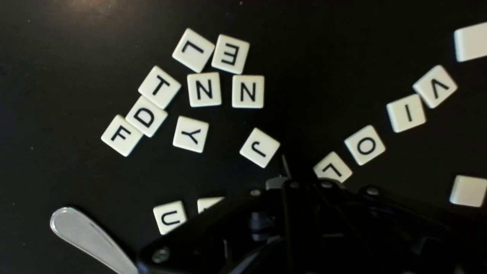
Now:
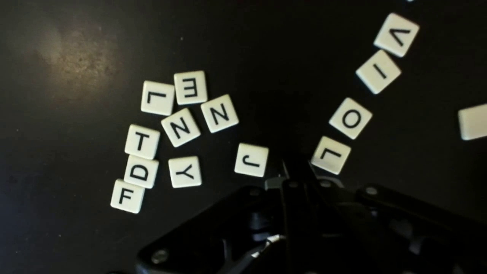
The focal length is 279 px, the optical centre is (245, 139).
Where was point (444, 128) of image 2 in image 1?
[439, 185]
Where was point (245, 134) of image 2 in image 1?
[263, 122]
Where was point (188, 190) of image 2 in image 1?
[187, 153]
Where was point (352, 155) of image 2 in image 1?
[351, 179]
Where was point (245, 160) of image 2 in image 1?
[254, 145]
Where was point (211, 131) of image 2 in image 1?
[233, 105]
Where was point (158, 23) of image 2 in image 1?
out of view
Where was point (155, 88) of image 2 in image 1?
[195, 40]
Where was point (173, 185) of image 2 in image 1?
[174, 143]
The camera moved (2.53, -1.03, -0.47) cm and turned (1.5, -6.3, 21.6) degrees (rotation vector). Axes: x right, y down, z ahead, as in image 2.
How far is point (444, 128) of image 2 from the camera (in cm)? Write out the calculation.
Same point in image 1: (439, 185)
Lens distortion: small
Corrected for the turn = (439, 185) rotated by (-1.5, 6.3, -21.6) degrees = (493, 109)
Disparity in x = 493 - 444 = 49 px
Pixels from centre = 493 - 245 = 248 px
Depth = (focal length · move right - pixels from centre · move ahead) / disparity = (279 · 2.53 - 248 · (-0.47)) / 49 = (705.87 - (-116.56)) / 49 = 822.43 / 49 = 16.8 cm
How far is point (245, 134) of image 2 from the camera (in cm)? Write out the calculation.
Same point in image 1: (263, 122)
Lens distortion: small
Corrected for the turn = (263, 122) rotated by (-1.5, 6.3, -21.6) degrees = (287, 118)
Disparity in x = 287 - 245 = 42 px
Pixels from centre = 287 - 245 = 42 px
Depth = (focal length · move right - pixels from centre · move ahead) / disparity = (279 · 2.53 - 42 · (-0.47)) / 42 = (705.87 - (-19.74)) / 42 = 725.61 / 42 = 17.3 cm
